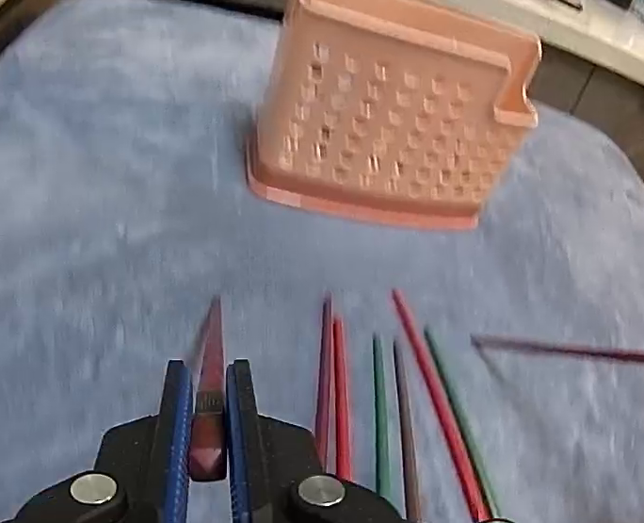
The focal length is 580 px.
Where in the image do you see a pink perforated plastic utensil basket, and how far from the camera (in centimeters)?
(381, 114), 35.0 centimeters

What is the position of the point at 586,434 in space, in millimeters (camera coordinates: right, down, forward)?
(179, 114, 345)

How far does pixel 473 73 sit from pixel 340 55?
0.275 ft

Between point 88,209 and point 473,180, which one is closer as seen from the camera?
point 88,209

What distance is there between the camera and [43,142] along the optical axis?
0.36 meters

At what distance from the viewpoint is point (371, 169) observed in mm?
384

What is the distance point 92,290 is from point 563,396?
12.04 inches

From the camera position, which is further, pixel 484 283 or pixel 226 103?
pixel 226 103

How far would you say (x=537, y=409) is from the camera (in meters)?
0.35

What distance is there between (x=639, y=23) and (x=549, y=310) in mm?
925

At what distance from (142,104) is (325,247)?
185 millimetres

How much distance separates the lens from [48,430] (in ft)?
0.79

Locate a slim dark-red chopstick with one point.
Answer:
(209, 368)

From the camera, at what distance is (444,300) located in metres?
0.38

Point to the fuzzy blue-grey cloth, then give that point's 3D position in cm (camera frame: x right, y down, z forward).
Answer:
(19,274), at (-16.6, 0.9, 28.9)

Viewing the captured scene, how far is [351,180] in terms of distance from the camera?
0.39 metres

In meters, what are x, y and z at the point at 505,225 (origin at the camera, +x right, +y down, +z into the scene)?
(0.152, -0.027, 0.461)

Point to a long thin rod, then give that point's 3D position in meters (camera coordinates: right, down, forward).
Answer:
(621,354), at (0.237, 0.074, 0.407)

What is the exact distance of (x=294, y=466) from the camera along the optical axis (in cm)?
8.5

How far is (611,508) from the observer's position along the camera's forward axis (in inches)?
12.33

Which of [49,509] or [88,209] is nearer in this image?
[49,509]
